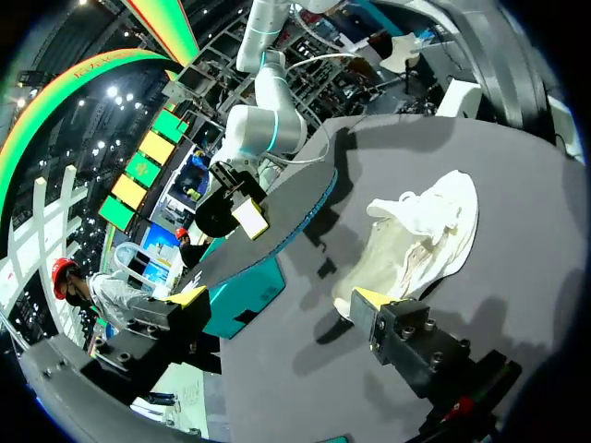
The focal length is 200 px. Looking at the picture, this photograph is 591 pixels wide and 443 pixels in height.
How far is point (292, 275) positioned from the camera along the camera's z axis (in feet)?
1.644

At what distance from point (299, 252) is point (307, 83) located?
7.765ft

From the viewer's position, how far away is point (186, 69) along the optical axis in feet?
4.951

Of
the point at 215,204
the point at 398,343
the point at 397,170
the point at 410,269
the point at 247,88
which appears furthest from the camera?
the point at 247,88

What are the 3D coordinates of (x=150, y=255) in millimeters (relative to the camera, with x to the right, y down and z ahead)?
(-4327, 1076, 4958)

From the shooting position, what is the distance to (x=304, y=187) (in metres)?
0.193

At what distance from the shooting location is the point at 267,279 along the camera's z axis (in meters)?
0.472

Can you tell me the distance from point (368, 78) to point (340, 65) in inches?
20.15

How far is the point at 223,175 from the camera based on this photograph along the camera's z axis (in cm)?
23.9

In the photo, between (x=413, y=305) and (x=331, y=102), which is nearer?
(x=413, y=305)

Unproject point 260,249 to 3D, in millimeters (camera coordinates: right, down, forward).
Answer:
(-24, 25, 167)

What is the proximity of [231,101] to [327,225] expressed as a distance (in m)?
2.110

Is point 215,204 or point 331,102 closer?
point 215,204

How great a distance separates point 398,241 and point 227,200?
24.0 centimetres

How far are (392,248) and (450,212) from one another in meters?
0.095

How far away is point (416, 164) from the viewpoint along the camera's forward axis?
352mm

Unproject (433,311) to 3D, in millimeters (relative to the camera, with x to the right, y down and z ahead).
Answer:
(207, 130, 201)

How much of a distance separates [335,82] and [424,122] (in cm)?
276.8

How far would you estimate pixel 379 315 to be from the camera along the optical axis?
0.074 meters

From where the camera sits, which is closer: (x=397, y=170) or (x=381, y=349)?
(x=381, y=349)

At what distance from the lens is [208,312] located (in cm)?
9.4

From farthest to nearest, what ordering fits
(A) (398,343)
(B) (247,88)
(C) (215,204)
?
(B) (247,88), (C) (215,204), (A) (398,343)

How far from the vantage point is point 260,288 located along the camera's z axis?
18.69 inches
